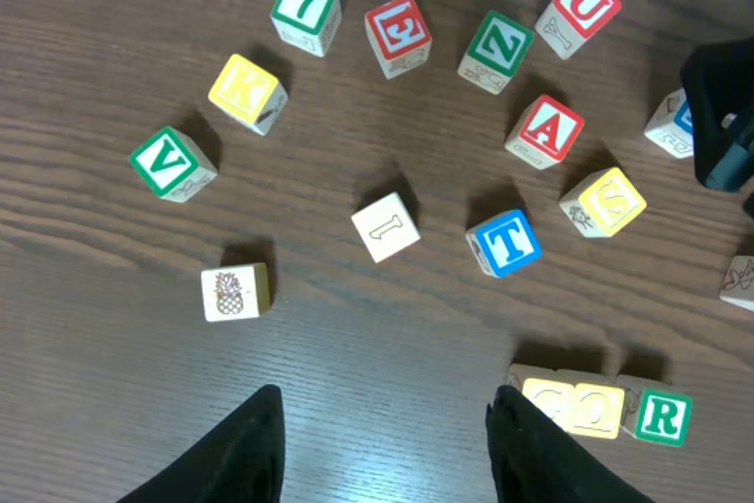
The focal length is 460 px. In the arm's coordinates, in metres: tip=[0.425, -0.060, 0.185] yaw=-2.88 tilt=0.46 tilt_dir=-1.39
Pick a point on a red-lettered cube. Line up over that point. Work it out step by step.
Red-lettered cube: at (397, 27)
Going straight down, the gripper lands at: (368, 307)
Gap right in the image ≈ 0.014 m
Gap up in the image ≈ 0.161 m
Image right, in the arm's axes = (cos(yaw), sin(yaw)) = (cos(-2.88), sin(-2.88)) = (-0.966, -0.259)
Image up, in the arm's axes = (-sin(yaw), cos(yaw)) = (0.259, -0.966)
Move = gap right × image right + gap up × image up = 0.014 × (-0.966, -0.259) + 0.161 × (0.259, -0.966) = (0.028, -0.159) m
New position = tip + move = (0.425, -0.060) + (0.028, -0.159) = (0.453, -0.219) m
Length of the move = √(0.028² + (-0.159)²) = 0.161 m
Lined up before moving (within 0.02 m)? 0.161 ≥ 0.02, so no
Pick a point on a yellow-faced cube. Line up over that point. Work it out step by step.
Yellow-faced cube: at (247, 92)
Going straight down, the gripper lands at: (368, 307)
Gap right in the image ≈ -0.070 m
Gap up in the image ≈ 0.123 m
Image right, in the arm's axes = (cos(yaw), sin(yaw)) = (cos(-2.88), sin(-2.88)) = (-0.966, -0.259)
Image up, in the arm's axes = (-sin(yaw), cos(yaw)) = (0.259, -0.966)
Move = gap right × image right + gap up × image up = -0.070 × (-0.966, -0.259) + 0.123 × (0.259, -0.966) = (0.099, -0.101) m
New position = tip + move = (0.425, -0.060) + (0.099, -0.101) = (0.524, -0.161) m
Length of the move = √(0.099² + (-0.101)²) = 0.141 m
Lined up before moving (within 0.02 m)? 0.141 ≥ 0.02, so no
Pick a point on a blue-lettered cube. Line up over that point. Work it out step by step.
Blue-lettered cube: at (501, 239)
Going straight down, the gripper lands at: (368, 307)
Gap right in the image ≈ 0.074 m
Gap up in the image ≈ 0.042 m
Image right, in the arm's axes = (cos(yaw), sin(yaw)) = (cos(-2.88), sin(-2.88)) = (-0.966, -0.259)
Image up, in the arm's axes = (-sin(yaw), cos(yaw)) = (0.259, -0.966)
Move = gap right × image right + gap up × image up = 0.074 × (-0.966, -0.259) + 0.042 × (0.259, -0.966) = (-0.061, -0.060) m
New position = tip + move = (0.425, -0.060) + (-0.061, -0.060) = (0.364, -0.120) m
Length of the move = √((-0.061)² + (-0.060)²) = 0.086 m
Lined up before moving (within 0.02 m)? 0.086 ≥ 0.02, so no
